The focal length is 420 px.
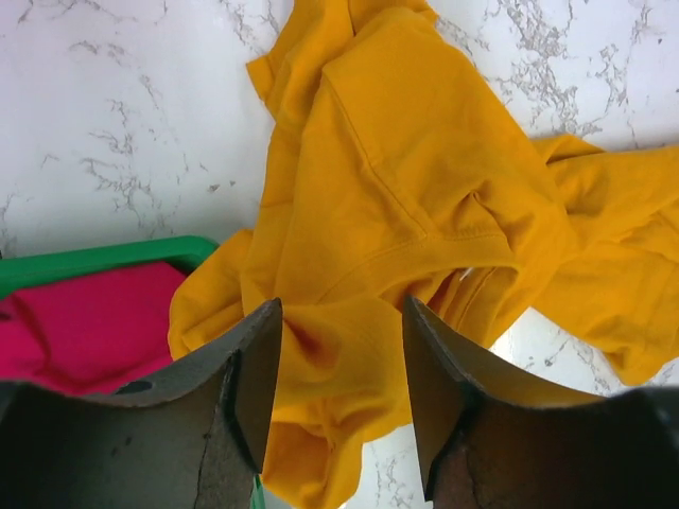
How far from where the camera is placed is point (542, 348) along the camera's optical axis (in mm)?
320

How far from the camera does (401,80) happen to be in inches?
9.80

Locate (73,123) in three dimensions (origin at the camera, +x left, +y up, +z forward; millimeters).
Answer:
(200, 97, 302)

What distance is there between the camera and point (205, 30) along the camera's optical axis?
0.291 meters

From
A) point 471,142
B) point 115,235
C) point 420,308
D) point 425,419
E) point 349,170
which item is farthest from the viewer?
point 115,235

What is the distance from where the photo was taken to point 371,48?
246 millimetres

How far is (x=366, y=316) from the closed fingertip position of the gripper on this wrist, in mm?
19

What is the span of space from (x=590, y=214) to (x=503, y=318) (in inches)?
3.49

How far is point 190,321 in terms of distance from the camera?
9.47 inches

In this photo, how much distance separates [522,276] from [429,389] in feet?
0.632

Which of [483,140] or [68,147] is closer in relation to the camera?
[483,140]

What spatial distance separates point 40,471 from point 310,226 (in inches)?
7.51

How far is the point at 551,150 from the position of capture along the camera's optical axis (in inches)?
11.09

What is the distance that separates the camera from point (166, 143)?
303 millimetres

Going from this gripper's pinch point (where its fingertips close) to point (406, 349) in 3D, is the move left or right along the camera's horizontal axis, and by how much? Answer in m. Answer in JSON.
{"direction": "right", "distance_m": 0.024}

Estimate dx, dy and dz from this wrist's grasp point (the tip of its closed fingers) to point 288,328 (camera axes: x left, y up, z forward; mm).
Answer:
(22, -12, 25)

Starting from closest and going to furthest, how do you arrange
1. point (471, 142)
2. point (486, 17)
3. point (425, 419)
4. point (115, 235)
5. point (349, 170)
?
point (425, 419)
point (349, 170)
point (471, 142)
point (486, 17)
point (115, 235)

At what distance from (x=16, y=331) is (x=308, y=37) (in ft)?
0.969

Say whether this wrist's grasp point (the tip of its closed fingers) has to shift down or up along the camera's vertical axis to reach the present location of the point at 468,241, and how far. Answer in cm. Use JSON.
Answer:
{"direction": "up", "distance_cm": 2.7}

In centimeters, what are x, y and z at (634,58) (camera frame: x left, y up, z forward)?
(-20.3, 13.9, 28.9)

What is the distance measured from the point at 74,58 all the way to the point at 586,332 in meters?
0.422

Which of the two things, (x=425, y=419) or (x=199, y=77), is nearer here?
(x=425, y=419)

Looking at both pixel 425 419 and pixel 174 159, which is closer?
pixel 425 419

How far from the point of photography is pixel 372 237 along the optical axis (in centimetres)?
22.9

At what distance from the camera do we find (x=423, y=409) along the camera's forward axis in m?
0.114

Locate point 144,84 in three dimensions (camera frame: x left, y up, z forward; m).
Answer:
(0.145, 0.124, 0.297)

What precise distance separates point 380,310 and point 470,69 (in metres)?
0.182
